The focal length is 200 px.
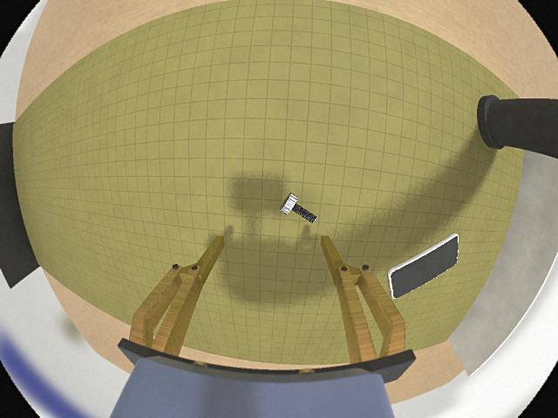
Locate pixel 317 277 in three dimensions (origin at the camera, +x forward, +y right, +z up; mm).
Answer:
(262, 54, -96)

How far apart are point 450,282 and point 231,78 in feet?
1.604

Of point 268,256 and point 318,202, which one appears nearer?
point 318,202

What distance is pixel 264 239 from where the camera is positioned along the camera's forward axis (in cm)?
24.8

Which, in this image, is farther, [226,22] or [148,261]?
[148,261]

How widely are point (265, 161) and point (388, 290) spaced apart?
0.271 m

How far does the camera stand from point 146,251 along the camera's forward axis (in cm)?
27.0

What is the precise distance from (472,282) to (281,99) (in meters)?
0.515

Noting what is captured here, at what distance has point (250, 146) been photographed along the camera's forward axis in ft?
0.696

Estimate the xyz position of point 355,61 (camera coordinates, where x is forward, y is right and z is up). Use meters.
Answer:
(0.171, 0.088, 0.171)

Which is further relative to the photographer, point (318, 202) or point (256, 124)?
point (318, 202)

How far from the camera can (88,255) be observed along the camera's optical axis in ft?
0.971

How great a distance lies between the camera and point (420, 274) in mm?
246

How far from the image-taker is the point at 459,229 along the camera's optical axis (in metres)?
0.227

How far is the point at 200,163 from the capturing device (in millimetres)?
221

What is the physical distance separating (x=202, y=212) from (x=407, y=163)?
26.8 centimetres

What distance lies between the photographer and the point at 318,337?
12.14 inches
